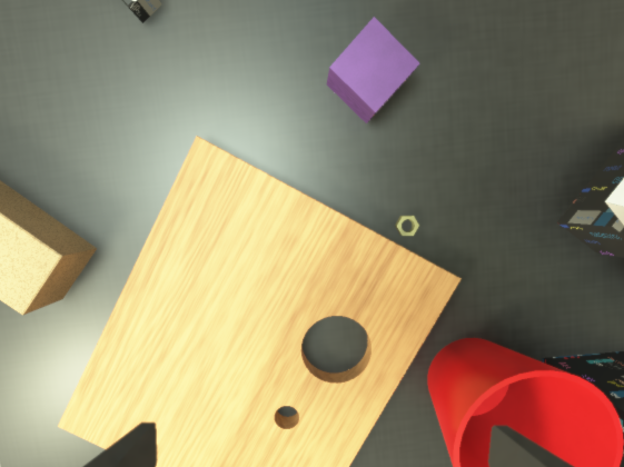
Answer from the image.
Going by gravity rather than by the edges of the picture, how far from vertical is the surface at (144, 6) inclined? 0°
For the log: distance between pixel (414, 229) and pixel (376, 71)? 10 centimeters
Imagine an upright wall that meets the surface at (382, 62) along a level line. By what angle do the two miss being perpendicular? 0°
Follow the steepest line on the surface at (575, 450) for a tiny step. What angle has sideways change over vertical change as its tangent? 8°
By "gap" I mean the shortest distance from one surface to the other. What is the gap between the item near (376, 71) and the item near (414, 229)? 6 centimeters
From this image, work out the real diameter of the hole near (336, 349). 5 centimeters
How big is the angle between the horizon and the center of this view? 86°
